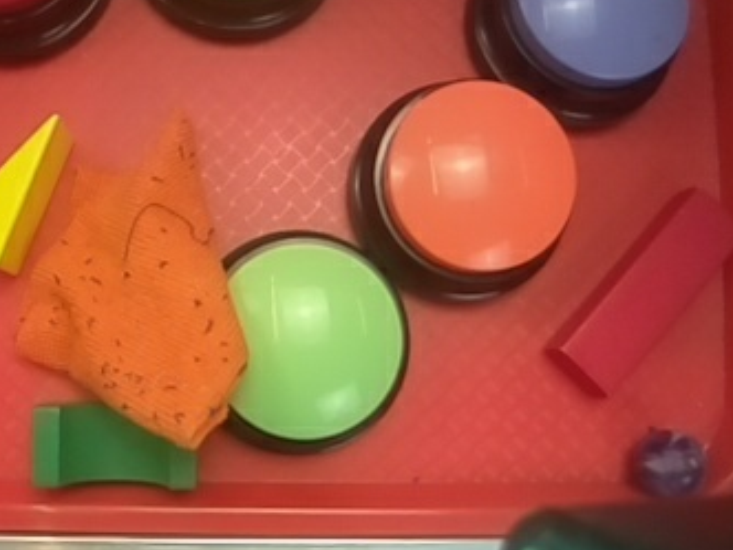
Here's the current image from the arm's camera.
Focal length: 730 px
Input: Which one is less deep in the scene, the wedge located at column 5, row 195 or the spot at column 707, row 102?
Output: The wedge located at column 5, row 195 is nearer.
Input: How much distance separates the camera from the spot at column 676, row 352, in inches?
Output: 13.0 in, roughly.
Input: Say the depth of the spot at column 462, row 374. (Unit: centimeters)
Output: I'd estimate 30.8 cm.
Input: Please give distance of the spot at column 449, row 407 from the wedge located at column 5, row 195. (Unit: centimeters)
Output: Somewhere around 19.3 cm.
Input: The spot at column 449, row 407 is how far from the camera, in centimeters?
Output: The camera is 30.5 cm from the spot at column 449, row 407.
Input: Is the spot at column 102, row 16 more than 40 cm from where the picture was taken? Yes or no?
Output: No
